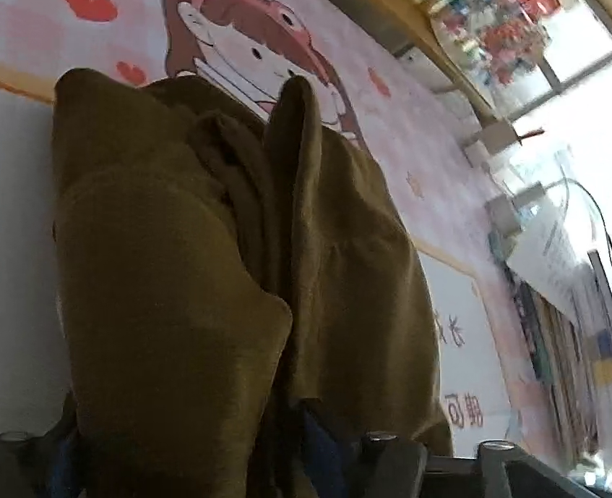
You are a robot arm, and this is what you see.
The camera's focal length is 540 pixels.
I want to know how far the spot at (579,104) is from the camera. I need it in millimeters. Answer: About 779mm from the camera.
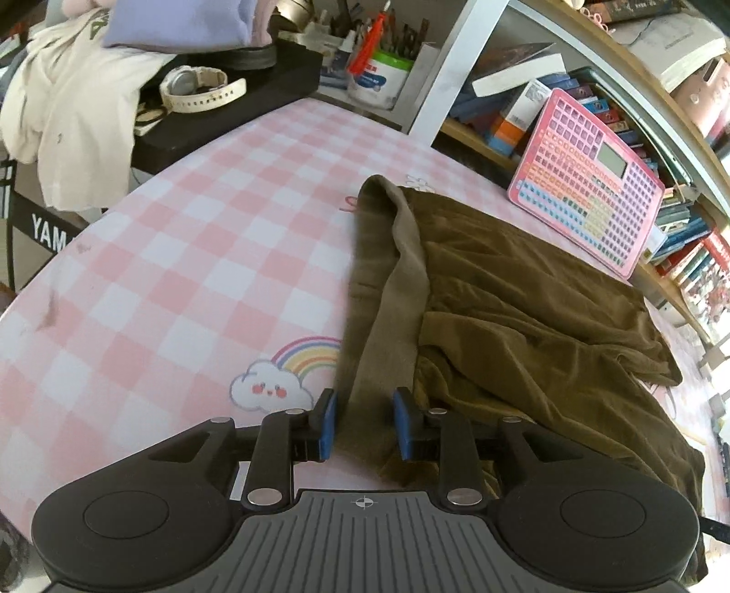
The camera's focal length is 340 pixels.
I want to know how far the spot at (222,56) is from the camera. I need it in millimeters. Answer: About 299mm from the camera.
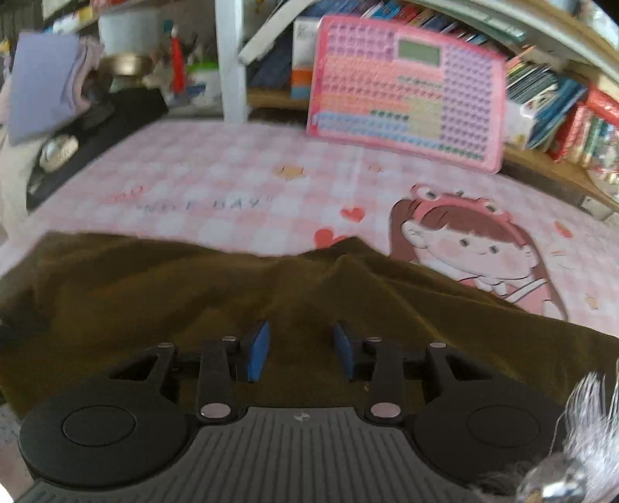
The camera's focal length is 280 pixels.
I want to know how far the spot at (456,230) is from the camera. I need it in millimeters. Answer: About 271mm from the camera.
